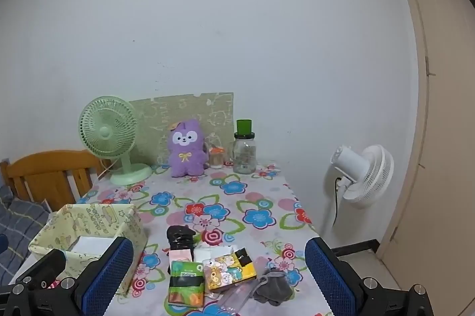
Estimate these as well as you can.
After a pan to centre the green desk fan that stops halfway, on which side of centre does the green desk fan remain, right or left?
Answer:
Left.
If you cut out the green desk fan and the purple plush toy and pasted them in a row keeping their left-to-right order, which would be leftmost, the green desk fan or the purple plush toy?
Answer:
The green desk fan.
